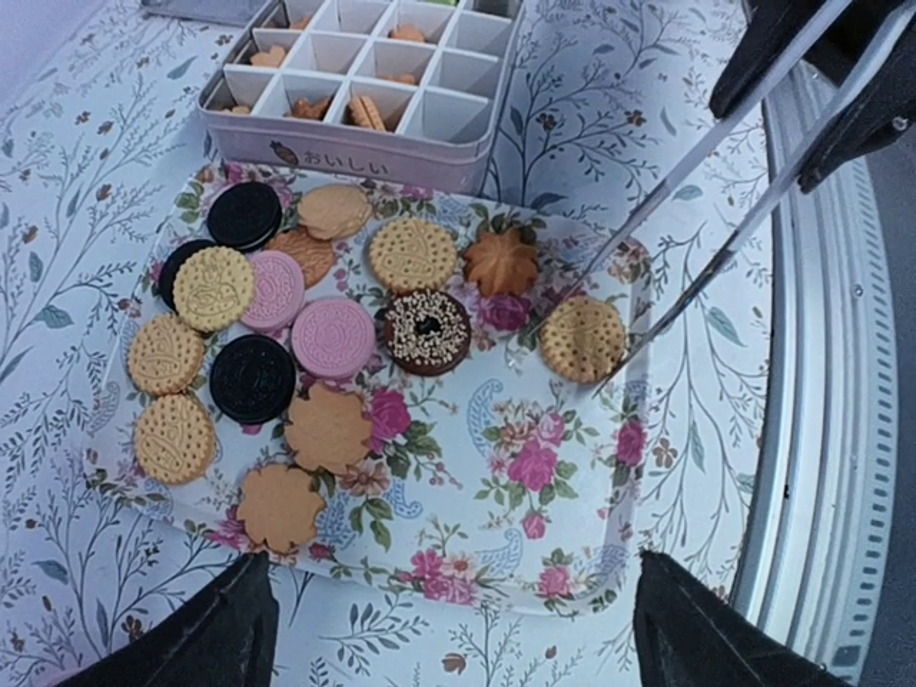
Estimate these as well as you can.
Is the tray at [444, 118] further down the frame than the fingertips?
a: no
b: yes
a: no
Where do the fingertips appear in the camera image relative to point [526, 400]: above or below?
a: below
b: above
a: below
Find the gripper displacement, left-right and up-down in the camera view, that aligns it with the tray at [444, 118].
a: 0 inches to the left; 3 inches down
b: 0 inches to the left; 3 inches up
b: 0 inches to the left; 3 inches up
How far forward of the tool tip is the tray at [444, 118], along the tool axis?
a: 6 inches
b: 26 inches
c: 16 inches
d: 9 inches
d: 9 inches
